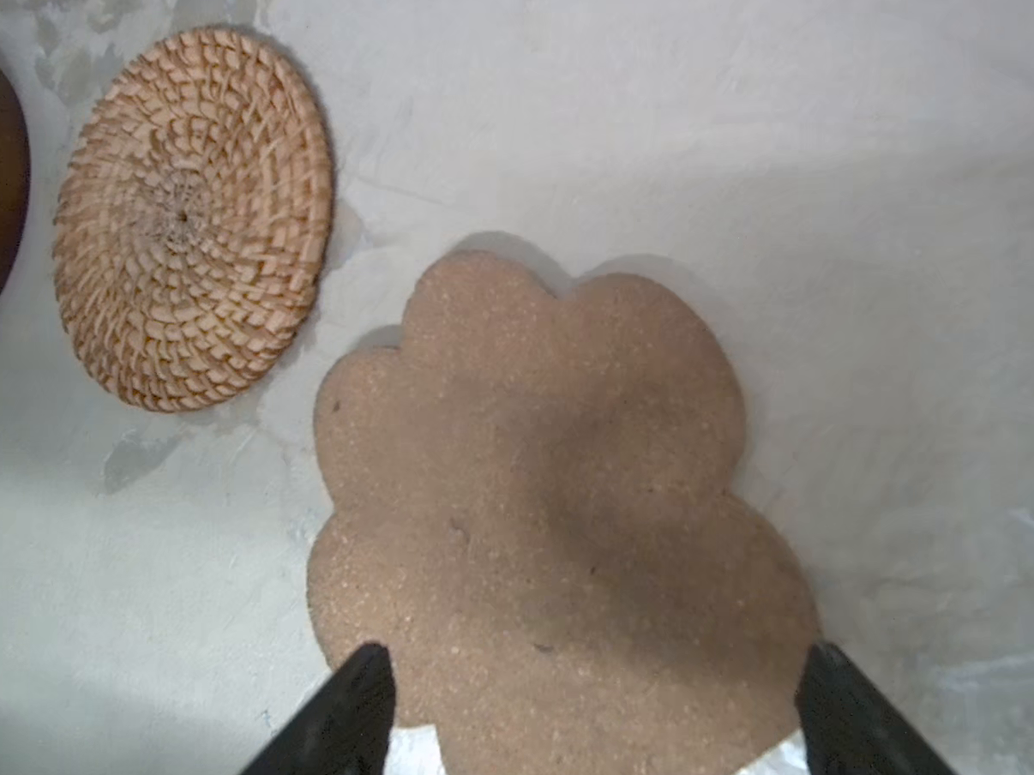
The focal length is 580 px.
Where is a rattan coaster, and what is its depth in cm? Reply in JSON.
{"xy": [197, 185], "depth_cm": 16.9}
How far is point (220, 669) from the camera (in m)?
0.161
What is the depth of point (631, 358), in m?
0.124
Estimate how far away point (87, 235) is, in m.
0.183
